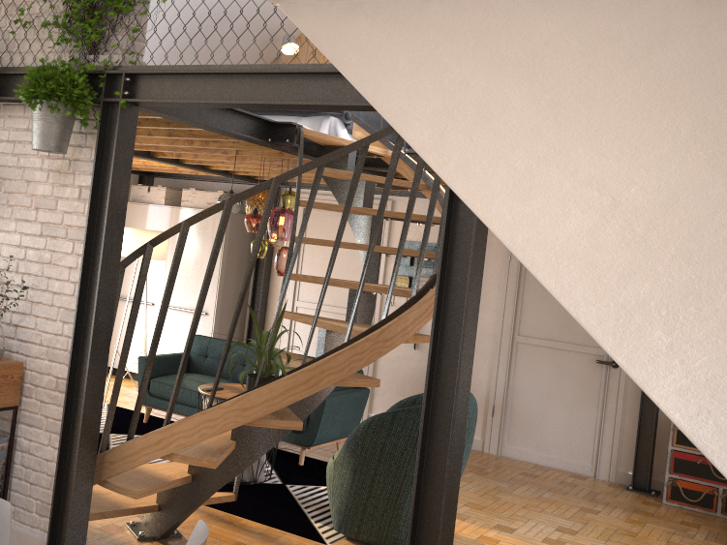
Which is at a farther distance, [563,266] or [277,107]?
[277,107]

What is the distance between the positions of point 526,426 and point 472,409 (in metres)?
3.03

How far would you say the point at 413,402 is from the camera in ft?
19.1

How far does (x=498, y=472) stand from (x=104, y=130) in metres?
4.76

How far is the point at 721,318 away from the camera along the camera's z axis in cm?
122

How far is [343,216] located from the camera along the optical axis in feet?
14.2

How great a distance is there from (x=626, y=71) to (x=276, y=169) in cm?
678

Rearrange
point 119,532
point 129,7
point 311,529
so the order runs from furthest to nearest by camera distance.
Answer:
point 311,529
point 119,532
point 129,7

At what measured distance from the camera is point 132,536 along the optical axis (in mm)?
4874

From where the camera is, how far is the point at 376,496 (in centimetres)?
510

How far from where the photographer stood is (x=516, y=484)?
283 inches

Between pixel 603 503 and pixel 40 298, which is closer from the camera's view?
pixel 40 298

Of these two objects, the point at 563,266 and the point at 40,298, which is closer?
the point at 563,266

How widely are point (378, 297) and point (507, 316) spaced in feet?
4.47

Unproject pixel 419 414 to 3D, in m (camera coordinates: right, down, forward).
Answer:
(0.32, 0.82, 5.03)

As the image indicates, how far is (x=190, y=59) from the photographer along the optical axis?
874cm

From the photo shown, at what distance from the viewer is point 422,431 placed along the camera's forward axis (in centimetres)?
335

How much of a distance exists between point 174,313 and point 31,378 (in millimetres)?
4873

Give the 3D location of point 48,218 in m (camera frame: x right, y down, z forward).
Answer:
(-1.67, -0.29, 4.48)

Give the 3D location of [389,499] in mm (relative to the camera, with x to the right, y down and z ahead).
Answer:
(149, 1320, 5083)

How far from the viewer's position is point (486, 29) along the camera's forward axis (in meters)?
1.39

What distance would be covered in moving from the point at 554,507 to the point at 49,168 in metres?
4.43

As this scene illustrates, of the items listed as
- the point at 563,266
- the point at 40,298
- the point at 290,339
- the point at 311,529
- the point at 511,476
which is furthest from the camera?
the point at 290,339
